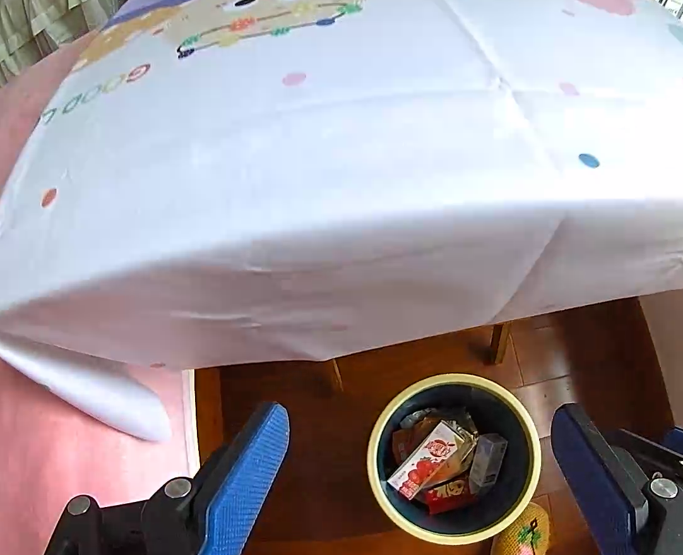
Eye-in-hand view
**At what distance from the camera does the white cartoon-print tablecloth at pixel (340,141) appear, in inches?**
6.7 inches from the camera.

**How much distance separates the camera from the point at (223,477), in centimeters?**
Approximately 7.9 centimeters.

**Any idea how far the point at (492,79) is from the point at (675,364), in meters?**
About 0.793 meters, straight-line.

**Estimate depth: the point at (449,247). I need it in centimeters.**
About 17.7 centimeters from the camera.

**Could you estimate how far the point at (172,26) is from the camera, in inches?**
Around 10.6 inches.

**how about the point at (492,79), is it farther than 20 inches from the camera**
No

